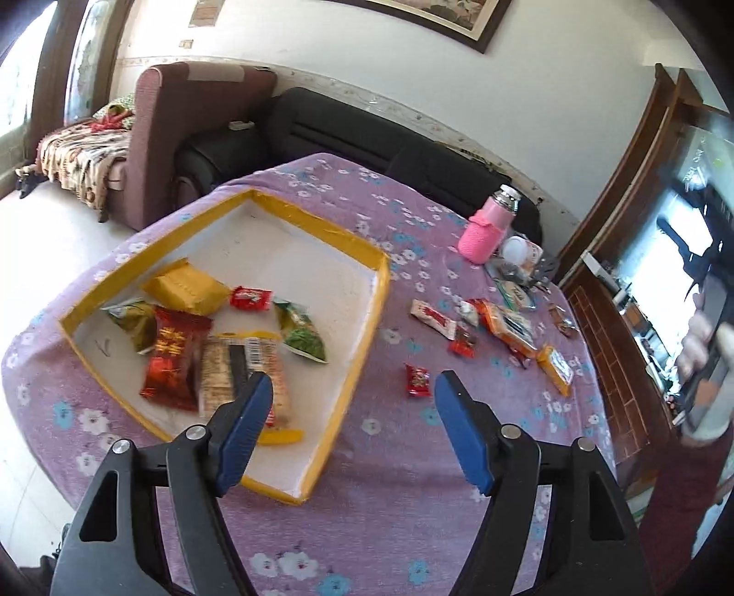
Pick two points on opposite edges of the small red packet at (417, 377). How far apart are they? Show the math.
True size ~ 3.4 cm
Edge pixels: (417, 366), (418, 397)
Apparent size = sqrt((418 - 417)**2 + (397 - 366)**2) = 31 px
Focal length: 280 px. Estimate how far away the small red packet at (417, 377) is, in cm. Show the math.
Depth = focal length * true size / apparent size = 280 * 3.4 / 31 = 30.7 cm
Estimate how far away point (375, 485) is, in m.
0.199
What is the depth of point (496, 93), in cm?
123.8
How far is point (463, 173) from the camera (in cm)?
145.4
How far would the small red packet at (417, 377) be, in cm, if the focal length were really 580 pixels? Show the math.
Depth = focal length * true size / apparent size = 580 * 3.4 / 31 = 63.6 cm
